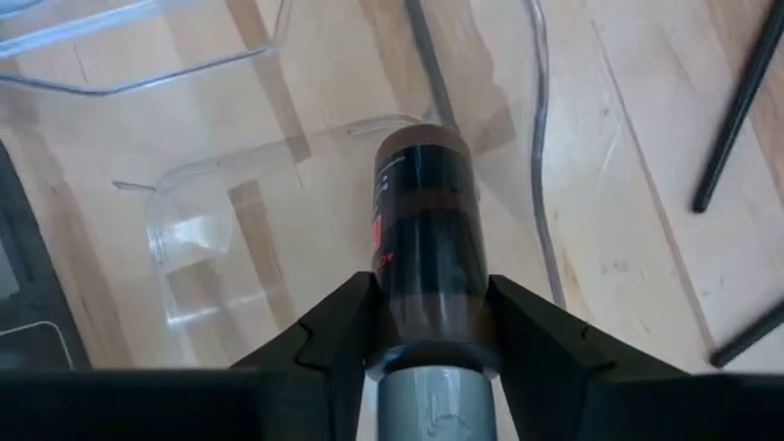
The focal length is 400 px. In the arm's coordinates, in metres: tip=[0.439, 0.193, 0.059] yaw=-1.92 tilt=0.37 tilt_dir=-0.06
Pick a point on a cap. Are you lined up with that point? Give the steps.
Cap: pixel (437, 404)
Where the gripper would land: (431, 290)
Offset right in the image ≈ 0.001 m
Offset up in the image ≈ -0.015 m
Image right, in the arm's axes = (cos(yaw), sin(yaw)) = (cos(-1.92), sin(-1.92)) = (-0.342, -0.940)
Image up, in the arm's axes = (-sin(yaw), cos(yaw)) = (0.940, -0.342)
Move = offset right × image right + offset up × image up = 0.001 × (-0.342, -0.940) + (-0.015) × (0.940, -0.342) = (-0.014, 0.004) m
New position = tip + move = (0.439, 0.193) + (-0.014, 0.004) = (0.425, 0.197) m
Length of the move = √((-0.014)² + 0.004²) = 0.015 m
Lined up (within 0.02 m)? 0.015 < 0.02, so yes
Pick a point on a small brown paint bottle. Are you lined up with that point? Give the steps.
Small brown paint bottle: pixel (422, 233)
Where the gripper would land: (431, 290)
Offset right in the image ≈ -0.003 m
Offset up in the image ≈ 0.016 m
Image right, in the arm's axes = (cos(yaw), sin(yaw)) = (cos(-1.92), sin(-1.92)) = (-0.342, -0.940)
Image up, in the arm's axes = (-sin(yaw), cos(yaw)) = (0.940, -0.342)
Move = offset right × image right + offset up × image up = -0.003 × (-0.342, -0.940) + 0.016 × (0.940, -0.342) = (0.016, -0.003) m
New position = tip + move = (0.439, 0.193) + (0.016, -0.003) = (0.455, 0.190) m
Length of the move = √(0.016² + (-0.003)²) = 0.016 m
Lined up (within 0.02 m)? 0.016 < 0.02, so yes
